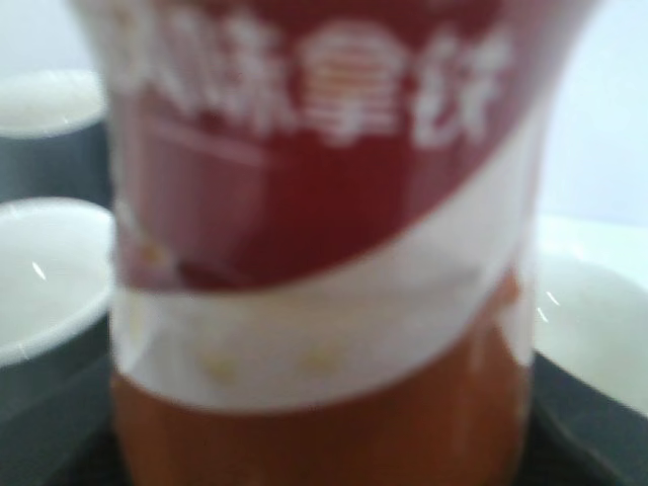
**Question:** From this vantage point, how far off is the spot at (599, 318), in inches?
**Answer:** Around 11.4in

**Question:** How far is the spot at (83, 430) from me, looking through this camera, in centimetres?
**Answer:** Around 6.6cm

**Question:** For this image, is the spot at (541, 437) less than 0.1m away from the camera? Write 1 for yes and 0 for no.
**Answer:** 1

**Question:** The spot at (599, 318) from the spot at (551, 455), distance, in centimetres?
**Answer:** Around 26.5cm

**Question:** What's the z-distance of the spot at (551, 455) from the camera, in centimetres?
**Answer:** Around 6.2cm

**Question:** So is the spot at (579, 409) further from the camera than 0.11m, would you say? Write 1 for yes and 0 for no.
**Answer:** 0

